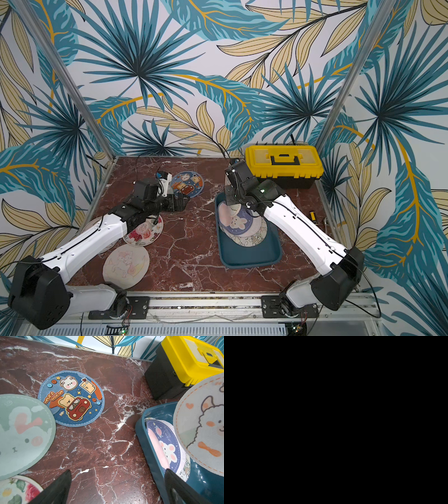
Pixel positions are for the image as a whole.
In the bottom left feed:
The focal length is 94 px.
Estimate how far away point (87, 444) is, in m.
0.26
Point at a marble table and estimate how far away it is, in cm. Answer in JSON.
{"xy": [100, 437], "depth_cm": 27.6}
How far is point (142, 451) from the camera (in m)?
0.31
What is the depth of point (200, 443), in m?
0.17
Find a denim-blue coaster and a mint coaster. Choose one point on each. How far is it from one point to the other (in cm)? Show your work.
Denim-blue coaster: at (70, 398), depth ~ 28.1 cm
Mint coaster: at (15, 436), depth ~ 20.6 cm
Gap across the image ~ 12.6 cm
Depth gap = 28.1 - 20.6 = 7.5 cm
Distance = sqrt(gap across the image**2 + depth gap**2) = sqrt(12.6**2 + 7.5**2) = 14.7 cm
